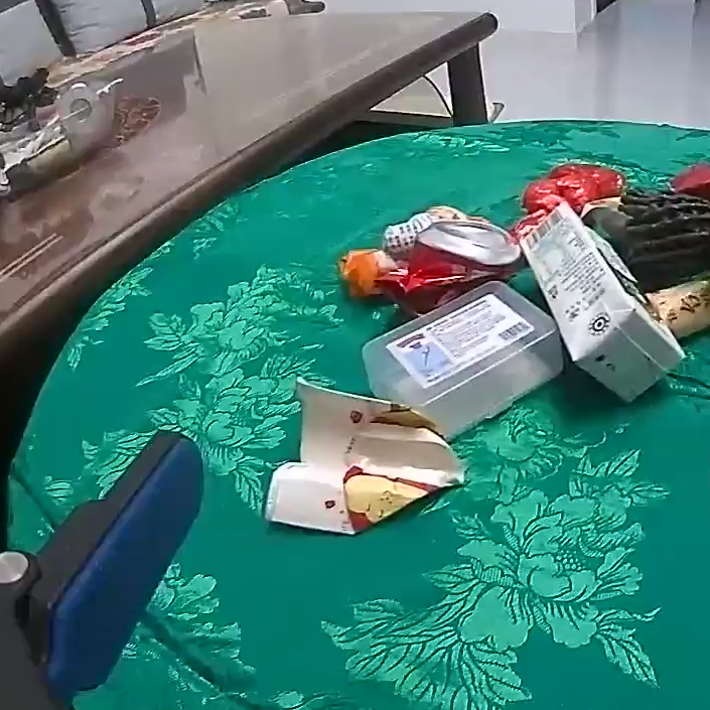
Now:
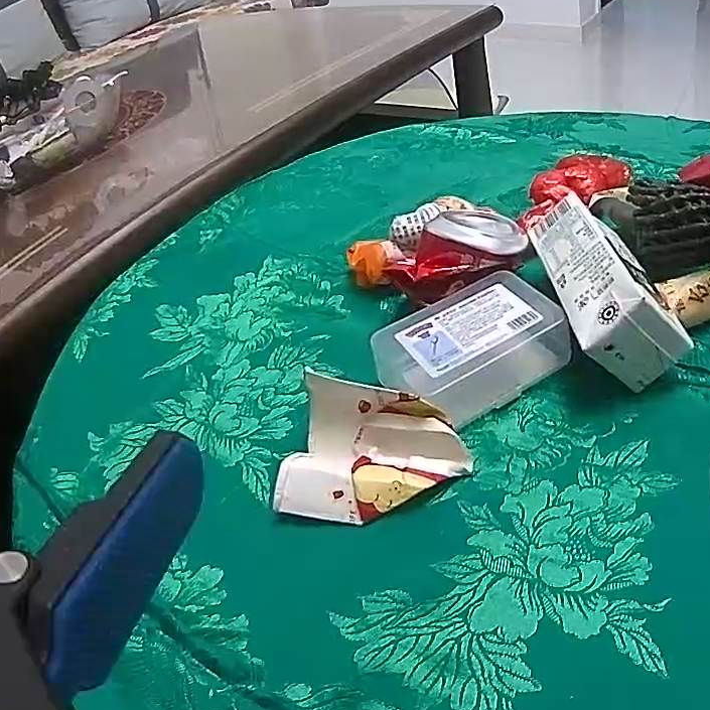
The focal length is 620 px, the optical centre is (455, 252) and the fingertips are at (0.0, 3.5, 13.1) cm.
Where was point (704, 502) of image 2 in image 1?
[701, 505]
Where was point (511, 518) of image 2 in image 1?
[502, 528]
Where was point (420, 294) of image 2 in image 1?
[412, 304]
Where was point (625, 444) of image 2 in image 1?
[616, 454]
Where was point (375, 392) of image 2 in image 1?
[366, 402]
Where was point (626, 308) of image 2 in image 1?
[617, 319]
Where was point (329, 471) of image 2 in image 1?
[321, 481]
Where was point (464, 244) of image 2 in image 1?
[456, 254]
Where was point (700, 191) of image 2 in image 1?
[692, 201]
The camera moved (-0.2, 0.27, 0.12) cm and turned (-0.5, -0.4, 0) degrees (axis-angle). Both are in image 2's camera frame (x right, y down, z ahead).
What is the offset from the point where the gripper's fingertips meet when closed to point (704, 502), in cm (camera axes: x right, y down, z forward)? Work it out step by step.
Match in image 1: (701, 505)
Lens distortion: too large to triangulate
Estimated depth ≈ 23.9 cm
Right of the camera ≈ 10.9 cm
Down from the camera ≈ 10.9 cm
Offset = (right, down, depth) − fingertips = (10.9, 10.9, 23.9) − (0.0, 3.5, 13.1) = (10.9, 7.4, 10.8) cm
Between the fingers? no
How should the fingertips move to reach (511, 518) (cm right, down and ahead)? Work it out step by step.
Match in image 1: (502, 528)
Lens distortion: too large to triangulate
Estimated depth ≈ 24.6 cm
Right of the camera ≈ 2.4 cm
Down from the camera ≈ 11.3 cm
Offset = (right, down, depth) − fingertips = (2.4, 11.3, 24.6) − (0.0, 3.5, 13.1) = (2.4, 7.8, 11.5) cm
Between the fingers? no
